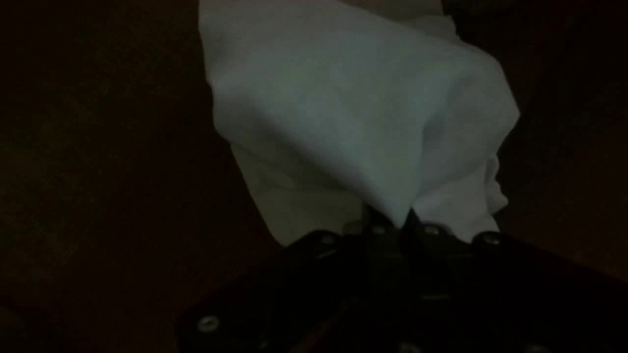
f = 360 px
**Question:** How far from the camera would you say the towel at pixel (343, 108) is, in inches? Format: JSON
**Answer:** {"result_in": 5.2}

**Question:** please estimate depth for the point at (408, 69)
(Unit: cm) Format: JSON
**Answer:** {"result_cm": 13.5}

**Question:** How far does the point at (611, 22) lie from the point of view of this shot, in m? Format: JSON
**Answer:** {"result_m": 0.281}

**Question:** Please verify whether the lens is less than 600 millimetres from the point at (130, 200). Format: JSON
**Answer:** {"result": true}

